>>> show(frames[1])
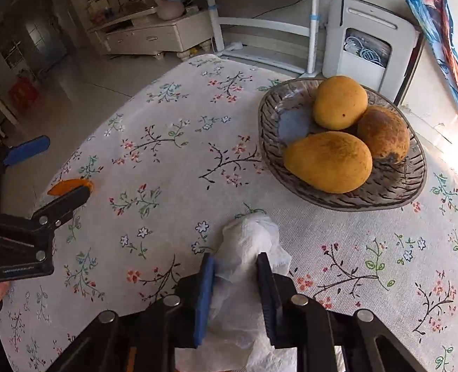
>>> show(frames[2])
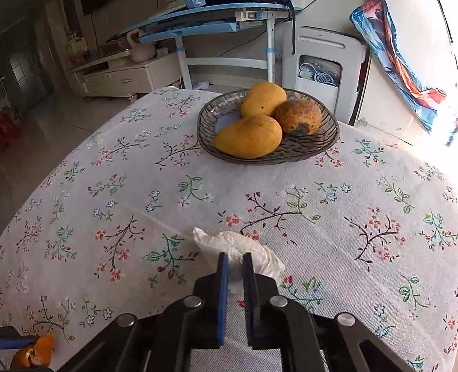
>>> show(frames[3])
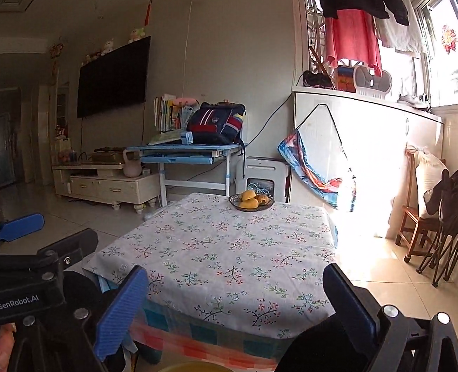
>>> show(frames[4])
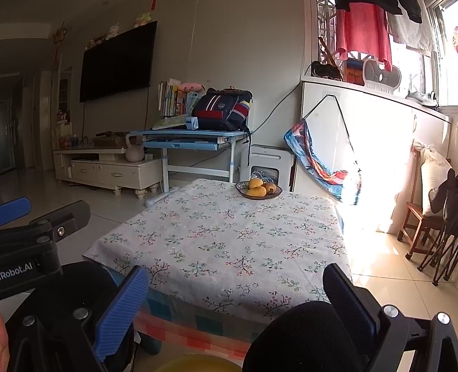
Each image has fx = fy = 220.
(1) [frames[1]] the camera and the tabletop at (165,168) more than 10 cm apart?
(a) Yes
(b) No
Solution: (a) Yes
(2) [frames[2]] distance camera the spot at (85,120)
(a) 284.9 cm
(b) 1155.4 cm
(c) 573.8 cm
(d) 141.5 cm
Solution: (d) 141.5 cm
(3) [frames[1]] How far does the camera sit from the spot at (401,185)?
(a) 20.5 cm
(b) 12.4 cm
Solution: (b) 12.4 cm
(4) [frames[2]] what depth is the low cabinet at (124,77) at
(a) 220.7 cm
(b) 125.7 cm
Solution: (b) 125.7 cm
